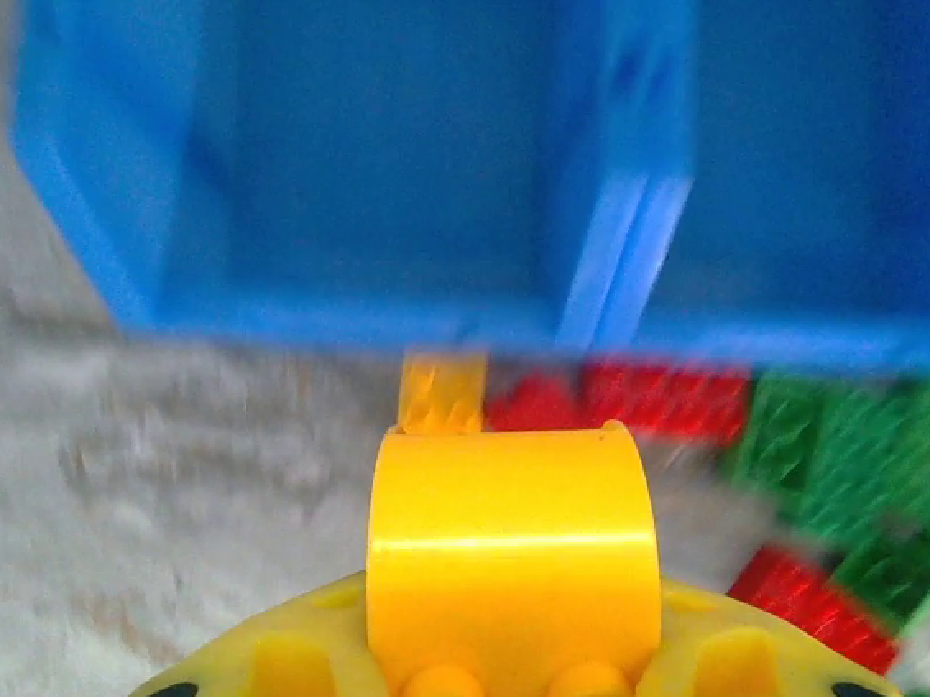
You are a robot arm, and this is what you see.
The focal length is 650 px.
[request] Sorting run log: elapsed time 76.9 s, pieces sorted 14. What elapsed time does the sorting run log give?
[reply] The elapsed time was 76.9 s.
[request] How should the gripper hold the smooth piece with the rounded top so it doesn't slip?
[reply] Grip it firmly by its flat sides
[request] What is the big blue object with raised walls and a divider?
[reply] A divided tray
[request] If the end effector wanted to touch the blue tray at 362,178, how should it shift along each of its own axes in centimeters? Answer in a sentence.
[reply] It needs 6.0 cm left, 3.1 cm up and 20.5 cm forward.
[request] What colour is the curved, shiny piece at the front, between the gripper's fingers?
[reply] Yellow
